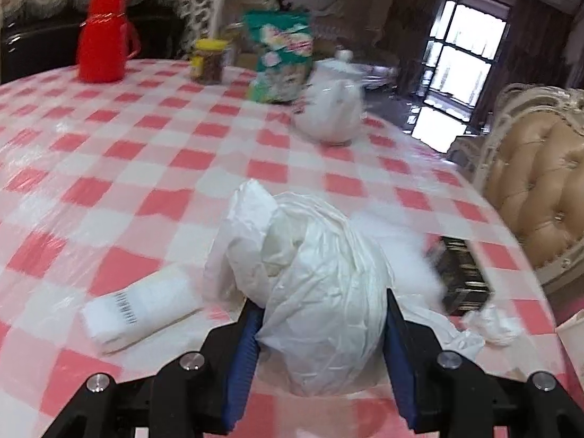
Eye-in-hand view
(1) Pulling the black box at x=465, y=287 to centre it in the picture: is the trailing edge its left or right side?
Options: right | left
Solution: right
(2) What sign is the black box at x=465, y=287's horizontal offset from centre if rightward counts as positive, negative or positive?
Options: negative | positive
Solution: positive
